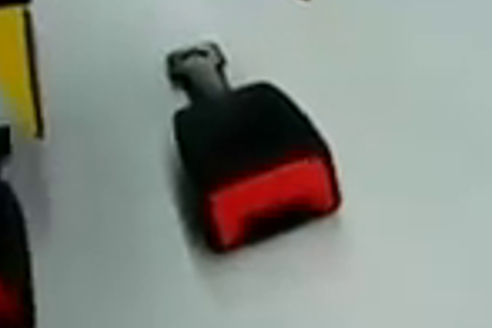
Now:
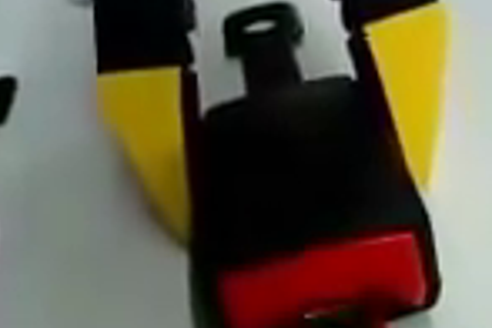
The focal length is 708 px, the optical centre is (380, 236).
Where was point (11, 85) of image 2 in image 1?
[6, 130]
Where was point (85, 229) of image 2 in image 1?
[91, 205]
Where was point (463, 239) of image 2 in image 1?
[344, 165]
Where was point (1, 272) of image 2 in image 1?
[35, 241]
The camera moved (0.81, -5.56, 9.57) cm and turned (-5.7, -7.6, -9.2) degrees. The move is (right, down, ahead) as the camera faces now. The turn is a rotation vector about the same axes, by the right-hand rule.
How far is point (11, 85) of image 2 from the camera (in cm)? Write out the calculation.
In image 1: (6, 130)
Lens distortion: too large to triangulate
Estimated depth ≈ 24.6 cm
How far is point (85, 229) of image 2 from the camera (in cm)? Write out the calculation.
In image 1: (91, 205)
Lens distortion: too large to triangulate
Estimated depth ≈ 19.4 cm
